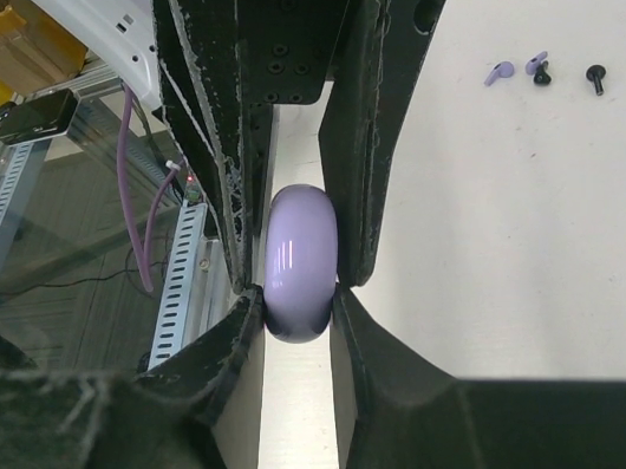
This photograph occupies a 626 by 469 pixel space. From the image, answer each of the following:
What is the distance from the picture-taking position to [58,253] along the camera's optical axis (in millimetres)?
831

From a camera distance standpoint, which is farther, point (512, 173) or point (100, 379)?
point (512, 173)

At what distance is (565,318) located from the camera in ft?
1.18

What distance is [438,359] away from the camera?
0.38 m

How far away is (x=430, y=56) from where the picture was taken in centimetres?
54.2

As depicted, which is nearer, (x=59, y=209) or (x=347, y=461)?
(x=347, y=461)

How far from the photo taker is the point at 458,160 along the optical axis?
46.2 centimetres

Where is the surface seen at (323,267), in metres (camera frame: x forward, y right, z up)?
(0.126, 0.003, -0.009)

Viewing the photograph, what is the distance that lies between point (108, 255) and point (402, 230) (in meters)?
0.64

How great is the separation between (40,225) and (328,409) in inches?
26.46

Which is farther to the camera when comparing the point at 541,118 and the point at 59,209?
the point at 59,209

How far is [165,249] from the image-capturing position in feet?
1.84

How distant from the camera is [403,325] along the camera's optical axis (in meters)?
0.40

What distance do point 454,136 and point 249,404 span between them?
435mm

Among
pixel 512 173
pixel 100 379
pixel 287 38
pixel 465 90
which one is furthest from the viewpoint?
pixel 465 90

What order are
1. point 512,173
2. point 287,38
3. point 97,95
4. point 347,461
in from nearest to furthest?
point 347,461, point 287,38, point 512,173, point 97,95

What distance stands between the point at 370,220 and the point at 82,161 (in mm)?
910

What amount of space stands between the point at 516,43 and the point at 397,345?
51.7 cm

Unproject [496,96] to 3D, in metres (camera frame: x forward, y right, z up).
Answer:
(0.483, 0.192, 0.144)

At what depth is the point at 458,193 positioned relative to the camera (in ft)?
1.46

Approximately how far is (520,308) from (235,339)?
0.34 m

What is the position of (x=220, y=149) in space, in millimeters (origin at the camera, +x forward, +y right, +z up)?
(123, -25, 23)

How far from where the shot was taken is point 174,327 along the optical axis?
0.48 meters
